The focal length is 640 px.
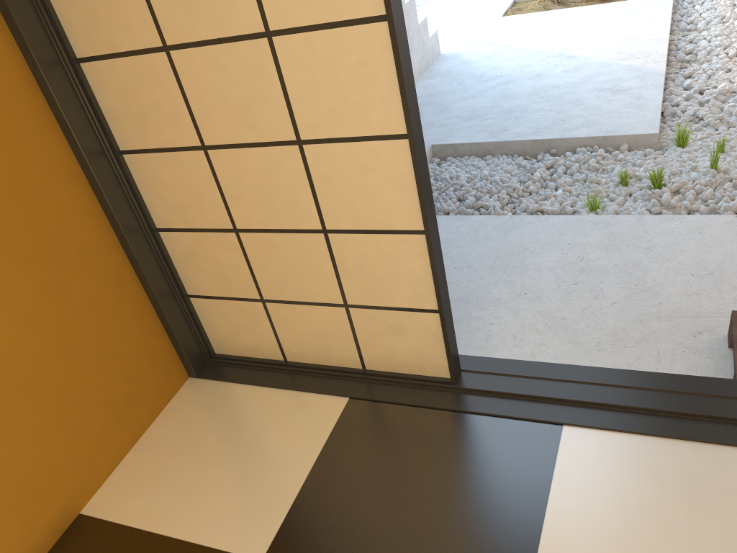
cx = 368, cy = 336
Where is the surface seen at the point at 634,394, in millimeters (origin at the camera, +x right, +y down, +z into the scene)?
(744, 161, 1778)

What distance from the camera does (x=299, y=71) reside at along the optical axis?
1.49 metres

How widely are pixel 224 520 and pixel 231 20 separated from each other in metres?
1.27

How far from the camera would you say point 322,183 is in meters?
1.67

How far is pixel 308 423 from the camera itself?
198cm

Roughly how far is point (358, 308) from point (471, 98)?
2722mm

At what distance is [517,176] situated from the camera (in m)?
3.31

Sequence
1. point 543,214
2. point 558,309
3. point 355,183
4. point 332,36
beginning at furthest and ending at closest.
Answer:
1. point 543,214
2. point 558,309
3. point 355,183
4. point 332,36

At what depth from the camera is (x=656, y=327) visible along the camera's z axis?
218cm

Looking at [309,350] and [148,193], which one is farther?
[309,350]

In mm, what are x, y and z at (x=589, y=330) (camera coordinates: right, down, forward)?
(778, -20, 2242)

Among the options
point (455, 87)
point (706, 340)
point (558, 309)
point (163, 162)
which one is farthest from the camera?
point (455, 87)

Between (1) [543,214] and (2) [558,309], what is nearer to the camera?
(2) [558,309]

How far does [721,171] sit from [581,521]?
210 cm

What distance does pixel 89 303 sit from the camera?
1867 mm

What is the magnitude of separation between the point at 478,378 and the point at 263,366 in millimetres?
756

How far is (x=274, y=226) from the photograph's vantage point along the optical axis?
5.99ft

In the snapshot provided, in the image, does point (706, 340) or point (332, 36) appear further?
point (706, 340)

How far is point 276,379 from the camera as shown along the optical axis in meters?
2.17

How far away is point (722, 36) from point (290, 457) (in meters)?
4.29

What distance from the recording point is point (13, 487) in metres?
1.69

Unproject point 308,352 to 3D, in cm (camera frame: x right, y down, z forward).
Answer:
(-20, 5, 213)

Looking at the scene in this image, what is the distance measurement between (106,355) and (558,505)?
1.37m
